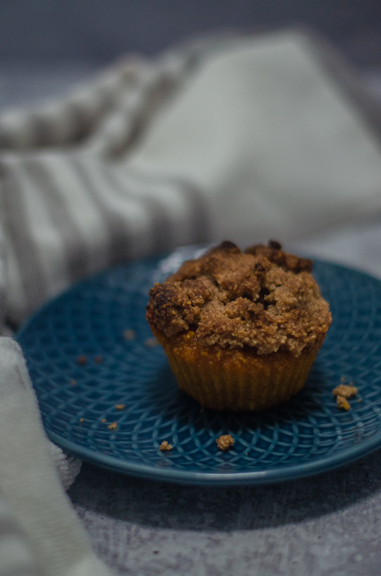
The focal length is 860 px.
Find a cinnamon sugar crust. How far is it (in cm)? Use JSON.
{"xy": [243, 300], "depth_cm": 33.3}
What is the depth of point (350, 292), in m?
0.400
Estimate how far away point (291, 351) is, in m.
0.327
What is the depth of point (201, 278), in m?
0.349
